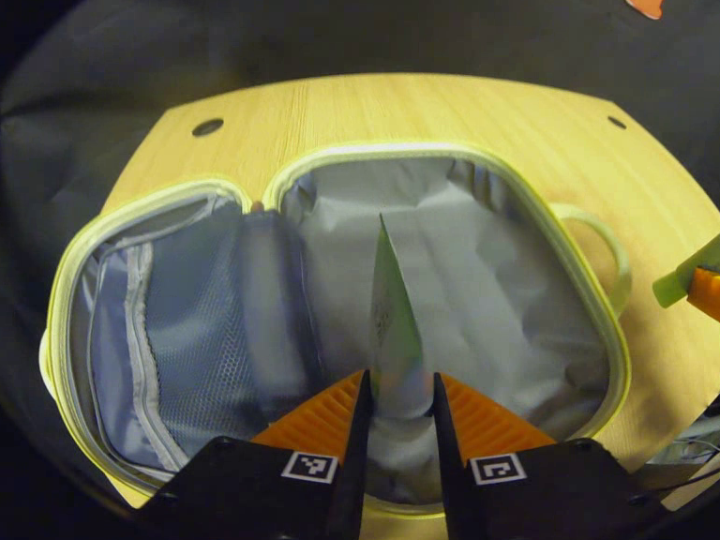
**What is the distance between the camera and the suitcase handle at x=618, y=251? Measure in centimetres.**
19.6cm

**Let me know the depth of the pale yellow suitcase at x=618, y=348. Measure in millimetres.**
151mm

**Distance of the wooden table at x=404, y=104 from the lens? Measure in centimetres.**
40.7cm

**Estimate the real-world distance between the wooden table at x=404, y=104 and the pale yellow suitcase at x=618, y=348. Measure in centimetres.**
46.5cm

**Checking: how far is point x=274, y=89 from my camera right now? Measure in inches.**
17.0in

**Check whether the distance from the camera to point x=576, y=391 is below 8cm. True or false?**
False

